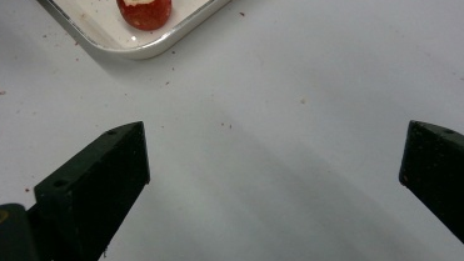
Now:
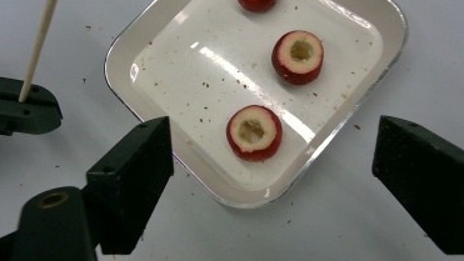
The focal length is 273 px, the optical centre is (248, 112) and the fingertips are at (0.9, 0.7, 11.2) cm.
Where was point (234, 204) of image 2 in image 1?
[110, 48]
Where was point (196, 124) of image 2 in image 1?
[94, 1]
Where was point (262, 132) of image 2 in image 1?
out of view
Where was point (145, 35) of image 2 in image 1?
out of view
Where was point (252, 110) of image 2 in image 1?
out of view
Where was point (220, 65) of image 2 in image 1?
out of view
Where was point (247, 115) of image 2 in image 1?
out of view
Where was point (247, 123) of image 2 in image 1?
out of view
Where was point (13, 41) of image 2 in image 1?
out of view
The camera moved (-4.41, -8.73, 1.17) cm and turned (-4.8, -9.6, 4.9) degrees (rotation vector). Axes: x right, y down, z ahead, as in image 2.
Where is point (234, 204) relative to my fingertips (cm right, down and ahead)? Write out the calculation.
Match in image 1: (110, 48)
Lens distortion: small
Corrected for the turn = (110, 48) rotated by (4.8, 9.6, -4.9) degrees = (156, 38)
Parallax in y = 38 − 204 = -166 px
Pixels from centre = 38 − 112 = -74 px
Depth = (focal length × move down − pixels from centre × move ahead) ÷ parallax = (273 × (-8.73) − (-74) × 1.17) ÷ (-166) = (-2383.29 − (-86.58)) ÷ (-166) = -2296.71 ÷ (-166) = 13.8 cm
Right of the camera = (x − centre x) × depth ÷ focal length = (234 − 248) × 13.8 ÷ 273 = -0.7 cm
Down from the camera = (y − centre y) × depth ÷ focal length = (204 − 112) × 13.8 ÷ 273 = 4.7 cm
From the fingertips = (right, down, depth) − fingertips = (-0.7, 4.7, 13.8) − (0.9, 0.7, 11.2) = (-1.6, 4.0, 2.6) cm
Is that point where the fingertips would close? no
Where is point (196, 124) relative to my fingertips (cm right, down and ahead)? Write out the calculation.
Match in image 1: (94, 1)
Lens distortion: small
Corrected for the turn = (94, 1) rotated by (4.8, 9.6, -4.9) degrees = (136, -5)
Parallax in y = -5 − 124 = -129 px
Pixels from centre = -5 − 112 = -117 px
Depth = (focal length × move down − pixels from centre × move ahead) ÷ parallax = (273 × (-8.73) − (-117) × 1.17) ÷ (-129) = (-2383.29 − (-136.89)) ÷ (-129) = -2246.4 ÷ (-129) = 17.4 cm
Right of the camera = (x − centre x) × depth ÷ focal length = (196 − 248) × 17.4 ÷ 273 = -3.3 cm
Down from the camera = (y − centre y) × depth ÷ focal length = (124 − 112) × 17.4 ÷ 273 = 0.8 cm
From the fingertips = (right, down, depth) − fingertips = (-3.3, 0.8, 17.4) − (0.9, 0.7, 11.2) = (-4.2, 0.1, 6.2) cm
Is that point where the fingertips would close? no
